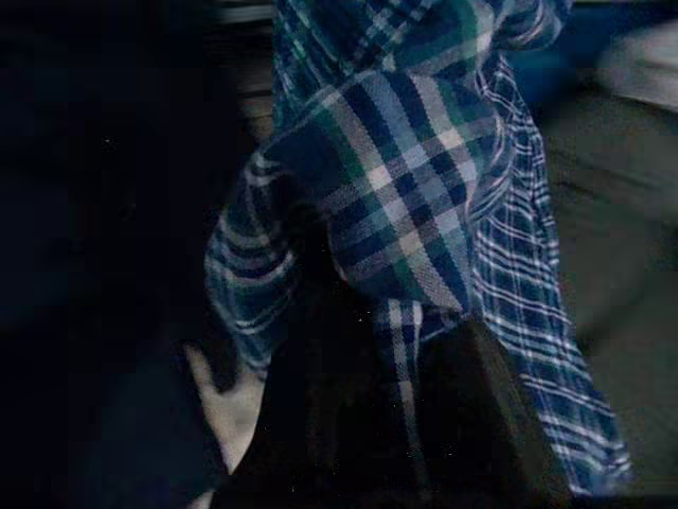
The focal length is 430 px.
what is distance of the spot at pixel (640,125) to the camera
40.4 centimeters
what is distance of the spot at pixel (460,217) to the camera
6.6 centimeters
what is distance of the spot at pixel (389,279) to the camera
6.6 centimeters
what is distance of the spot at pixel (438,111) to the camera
6.5 centimeters
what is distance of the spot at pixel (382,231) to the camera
6.5 centimeters
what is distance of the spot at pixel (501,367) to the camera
6.4 centimeters
